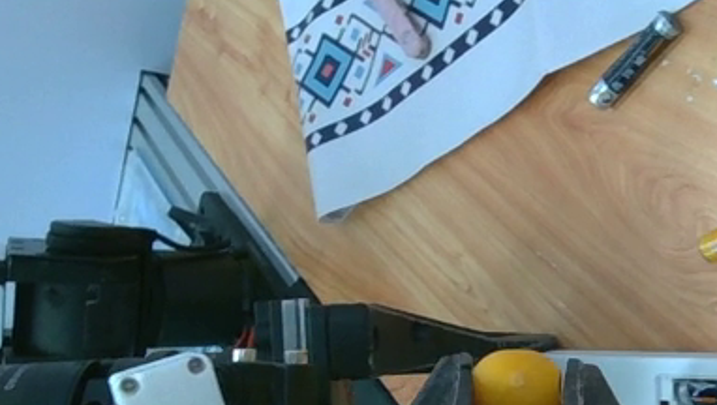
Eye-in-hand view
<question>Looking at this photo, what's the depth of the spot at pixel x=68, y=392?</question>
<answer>I'd say 25.5 centimetres.</answer>
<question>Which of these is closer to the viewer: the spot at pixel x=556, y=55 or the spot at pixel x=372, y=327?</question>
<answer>The nearer one is the spot at pixel x=372, y=327.</answer>
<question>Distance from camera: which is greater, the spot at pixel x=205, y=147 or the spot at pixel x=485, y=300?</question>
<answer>The spot at pixel x=205, y=147 sits farther back.</answer>
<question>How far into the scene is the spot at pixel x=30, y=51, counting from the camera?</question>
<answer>That's 74.0 centimetres.</answer>
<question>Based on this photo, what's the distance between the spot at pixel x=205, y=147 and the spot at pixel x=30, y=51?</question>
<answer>Approximately 19.0 centimetres.</answer>
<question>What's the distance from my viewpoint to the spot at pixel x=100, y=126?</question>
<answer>The spot at pixel x=100, y=126 sits about 79.2 centimetres away.</answer>
